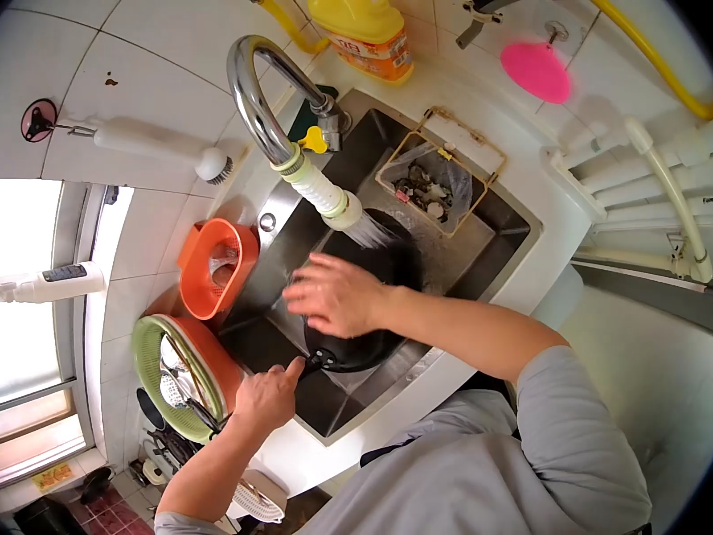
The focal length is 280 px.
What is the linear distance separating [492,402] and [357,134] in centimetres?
66.5

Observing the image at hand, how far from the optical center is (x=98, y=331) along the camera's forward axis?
0.394 meters

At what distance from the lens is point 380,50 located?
305mm

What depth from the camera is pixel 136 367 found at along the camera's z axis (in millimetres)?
517

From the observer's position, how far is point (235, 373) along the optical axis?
54.9 centimetres

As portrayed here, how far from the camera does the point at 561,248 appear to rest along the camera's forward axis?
0.382 metres

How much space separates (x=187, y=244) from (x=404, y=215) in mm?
495

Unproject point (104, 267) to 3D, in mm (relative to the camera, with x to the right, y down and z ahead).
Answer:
(-477, 0, 359)

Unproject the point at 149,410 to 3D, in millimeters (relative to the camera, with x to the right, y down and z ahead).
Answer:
(-607, 430, 564)

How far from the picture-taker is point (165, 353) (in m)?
0.480

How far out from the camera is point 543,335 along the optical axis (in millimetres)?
269

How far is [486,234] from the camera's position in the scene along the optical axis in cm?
58.7

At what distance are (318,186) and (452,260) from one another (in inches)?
17.87

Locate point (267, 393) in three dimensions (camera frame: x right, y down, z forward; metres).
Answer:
(-0.121, 0.173, 0.337)

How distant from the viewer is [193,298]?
534mm

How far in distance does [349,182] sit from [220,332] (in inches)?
20.04
